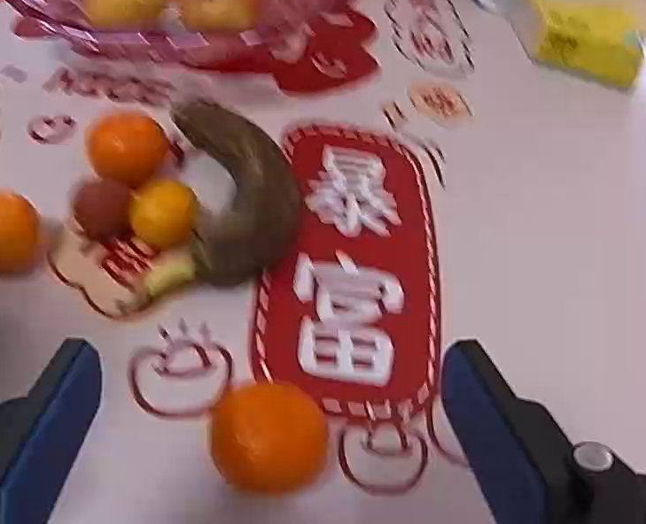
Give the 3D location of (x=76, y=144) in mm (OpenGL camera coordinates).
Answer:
(-151, 70, -303)

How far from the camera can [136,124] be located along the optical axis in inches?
10.73

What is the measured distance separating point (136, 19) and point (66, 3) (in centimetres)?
7.3

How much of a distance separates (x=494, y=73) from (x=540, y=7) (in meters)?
0.11

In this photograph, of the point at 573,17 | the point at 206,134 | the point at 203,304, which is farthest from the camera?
the point at 573,17

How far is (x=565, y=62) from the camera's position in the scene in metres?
0.50

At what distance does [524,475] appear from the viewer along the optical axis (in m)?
0.08

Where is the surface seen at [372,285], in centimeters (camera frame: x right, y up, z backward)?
(2.6, -1.2, -27.8)

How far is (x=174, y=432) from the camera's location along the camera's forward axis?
208mm

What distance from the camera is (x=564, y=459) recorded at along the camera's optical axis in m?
0.08

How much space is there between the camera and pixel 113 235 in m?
0.26

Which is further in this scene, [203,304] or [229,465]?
[203,304]

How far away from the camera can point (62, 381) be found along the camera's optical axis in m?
0.09

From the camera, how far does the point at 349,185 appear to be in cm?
32.6

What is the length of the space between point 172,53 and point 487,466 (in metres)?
0.29

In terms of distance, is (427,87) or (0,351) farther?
(427,87)

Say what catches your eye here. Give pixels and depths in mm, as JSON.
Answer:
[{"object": "lone orange", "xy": [268, 438], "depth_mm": 177}]

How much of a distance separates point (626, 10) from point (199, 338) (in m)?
0.55
